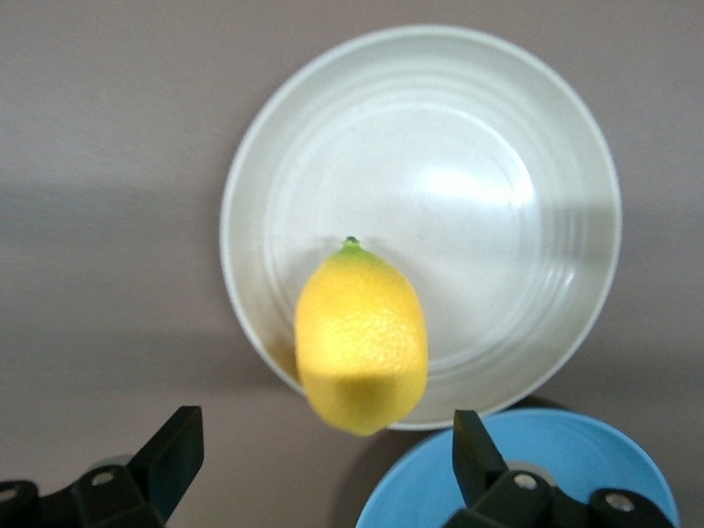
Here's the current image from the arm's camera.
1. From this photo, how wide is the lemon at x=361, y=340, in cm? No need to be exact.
6 cm
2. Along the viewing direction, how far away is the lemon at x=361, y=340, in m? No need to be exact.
I'd estimate 0.18 m.
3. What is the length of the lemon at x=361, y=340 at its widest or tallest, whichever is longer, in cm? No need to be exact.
close to 9 cm
